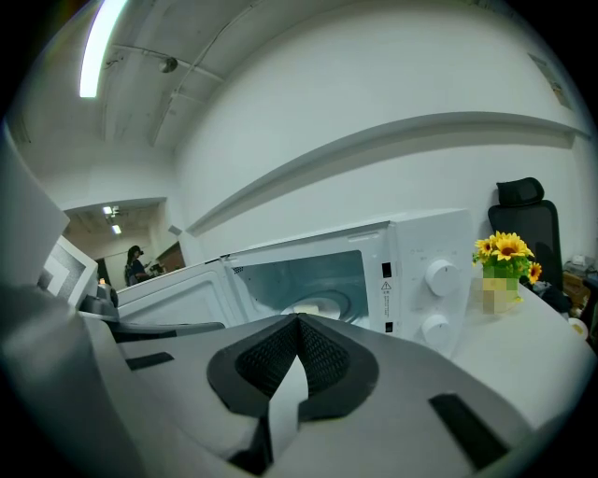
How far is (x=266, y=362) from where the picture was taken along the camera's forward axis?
0.226 feet

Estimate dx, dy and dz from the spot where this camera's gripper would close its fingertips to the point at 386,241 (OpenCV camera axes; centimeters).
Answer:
(12.5, -5.1, 6.8)

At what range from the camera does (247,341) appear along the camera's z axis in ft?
0.214

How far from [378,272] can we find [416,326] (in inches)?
3.78

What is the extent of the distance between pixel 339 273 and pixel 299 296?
0.528ft

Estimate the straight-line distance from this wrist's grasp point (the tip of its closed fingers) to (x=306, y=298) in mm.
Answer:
349

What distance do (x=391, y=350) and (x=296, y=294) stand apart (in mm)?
443

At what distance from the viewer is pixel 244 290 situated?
327 mm

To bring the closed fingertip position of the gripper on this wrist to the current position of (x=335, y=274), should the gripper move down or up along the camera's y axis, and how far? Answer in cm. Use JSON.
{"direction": "down", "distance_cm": 6.8}

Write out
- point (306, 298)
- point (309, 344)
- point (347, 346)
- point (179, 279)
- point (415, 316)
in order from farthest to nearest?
1. point (306, 298)
2. point (179, 279)
3. point (415, 316)
4. point (309, 344)
5. point (347, 346)

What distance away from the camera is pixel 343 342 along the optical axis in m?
0.065

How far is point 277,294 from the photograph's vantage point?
459mm

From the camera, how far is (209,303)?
257mm

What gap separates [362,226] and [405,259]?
70 millimetres

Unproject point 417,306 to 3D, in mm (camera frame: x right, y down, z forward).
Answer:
(151, 86, 140)

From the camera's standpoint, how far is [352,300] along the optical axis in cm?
35.5

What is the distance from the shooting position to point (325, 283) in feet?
1.624

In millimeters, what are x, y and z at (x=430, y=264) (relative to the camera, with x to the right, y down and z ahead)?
(151, 28, 128)

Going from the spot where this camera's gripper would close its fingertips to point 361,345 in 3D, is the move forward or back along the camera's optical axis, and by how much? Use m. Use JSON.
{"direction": "back", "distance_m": 0.048}

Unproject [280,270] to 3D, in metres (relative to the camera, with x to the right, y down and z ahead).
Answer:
(-0.070, 0.112, 0.515)

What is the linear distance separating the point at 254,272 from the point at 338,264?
0.913 ft

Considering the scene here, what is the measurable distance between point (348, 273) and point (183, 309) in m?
0.468

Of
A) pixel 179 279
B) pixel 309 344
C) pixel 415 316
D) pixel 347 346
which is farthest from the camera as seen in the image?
pixel 179 279

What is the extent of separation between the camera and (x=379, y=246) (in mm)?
180

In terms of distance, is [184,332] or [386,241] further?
[386,241]

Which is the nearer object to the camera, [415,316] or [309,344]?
[309,344]

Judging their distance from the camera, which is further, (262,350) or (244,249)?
(244,249)
